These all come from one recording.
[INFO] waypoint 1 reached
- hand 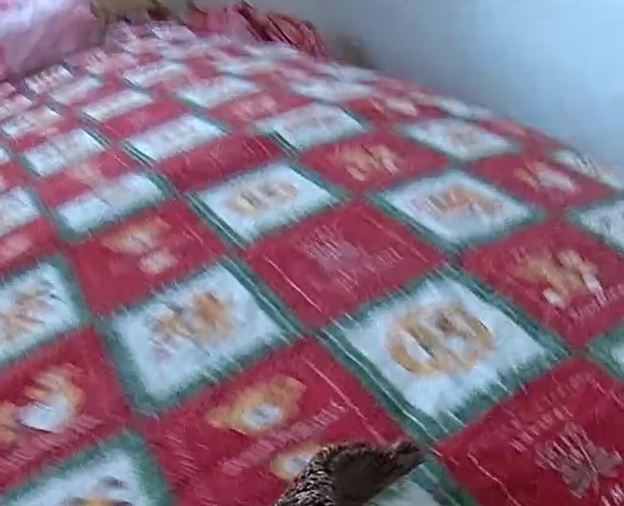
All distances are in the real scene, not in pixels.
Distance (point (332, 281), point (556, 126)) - 1141 millimeters
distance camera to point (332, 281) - 318 millimeters
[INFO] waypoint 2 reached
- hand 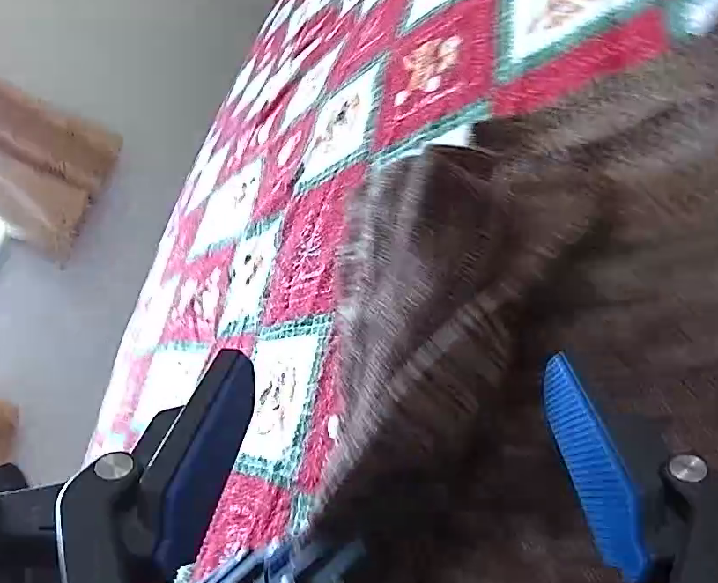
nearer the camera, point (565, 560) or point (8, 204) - Point (565, 560)
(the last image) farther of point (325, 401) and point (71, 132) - Point (71, 132)
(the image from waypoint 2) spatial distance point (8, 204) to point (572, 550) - 1467 millimeters
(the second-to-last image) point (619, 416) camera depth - 209 millimeters
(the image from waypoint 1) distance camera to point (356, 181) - 416 millimeters
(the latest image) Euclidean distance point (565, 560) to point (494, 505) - 28 millimeters
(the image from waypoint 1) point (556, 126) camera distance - 1254 millimeters
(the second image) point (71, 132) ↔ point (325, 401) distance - 1430 millimeters
